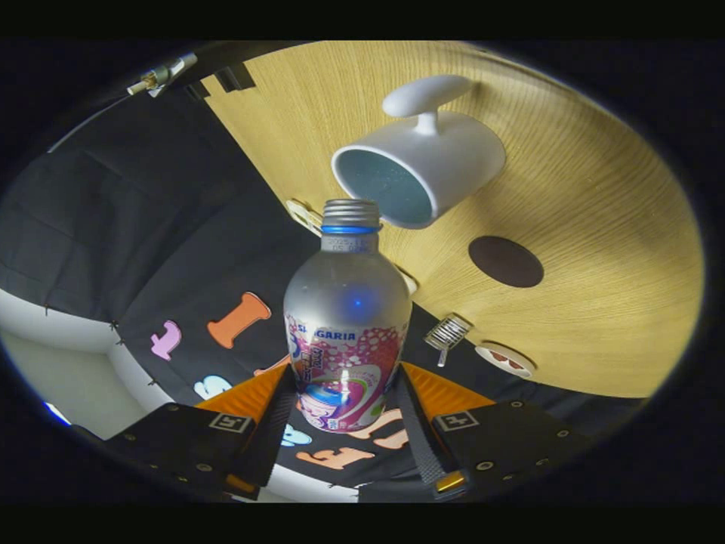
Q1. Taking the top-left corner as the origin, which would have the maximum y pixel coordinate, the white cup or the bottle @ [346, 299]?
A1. The bottle

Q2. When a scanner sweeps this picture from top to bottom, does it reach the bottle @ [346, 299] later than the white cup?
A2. Yes

